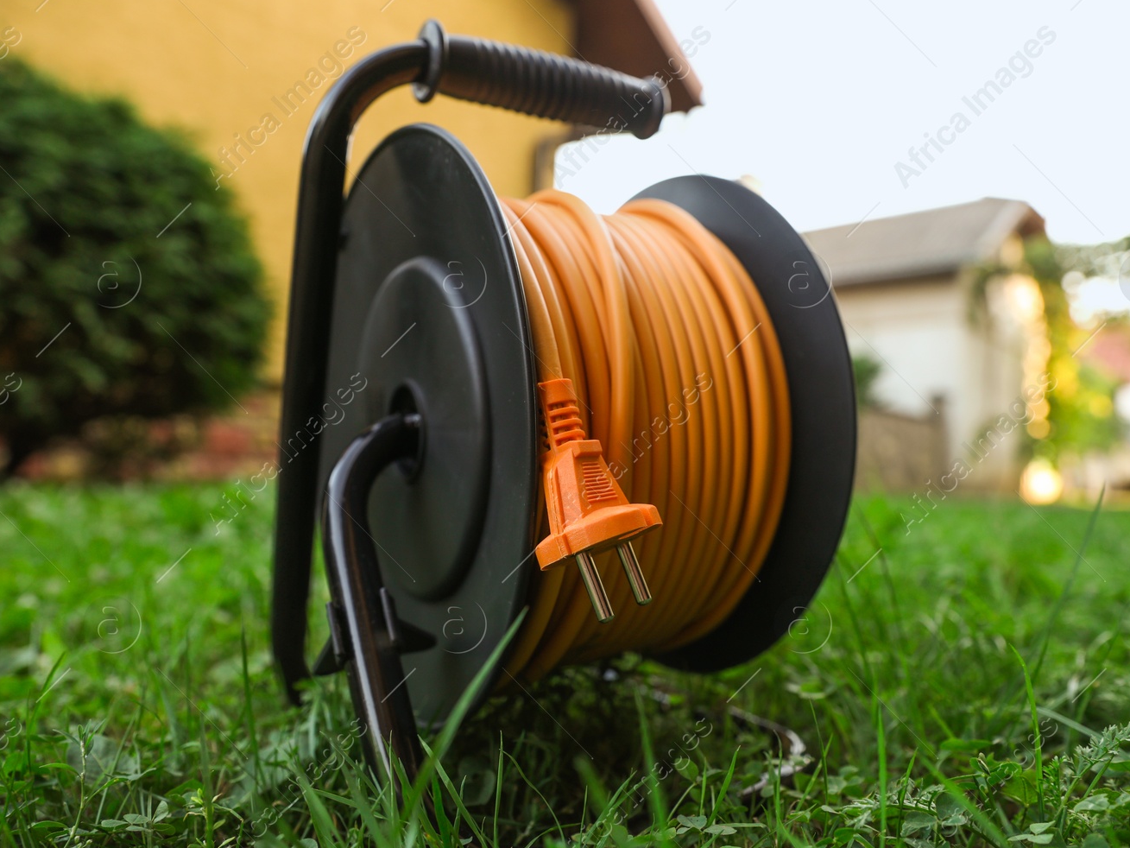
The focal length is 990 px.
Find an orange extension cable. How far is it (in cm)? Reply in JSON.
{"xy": [653, 419], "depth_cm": 38.9}
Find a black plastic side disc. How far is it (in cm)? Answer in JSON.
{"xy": [459, 391], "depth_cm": 37.6}
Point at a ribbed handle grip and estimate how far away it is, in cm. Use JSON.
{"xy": [549, 85], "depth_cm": 43.1}
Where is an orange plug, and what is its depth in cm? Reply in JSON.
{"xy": [588, 503], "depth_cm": 32.1}
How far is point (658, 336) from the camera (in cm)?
40.3
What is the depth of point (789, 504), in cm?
43.4
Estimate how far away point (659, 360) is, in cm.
39.9
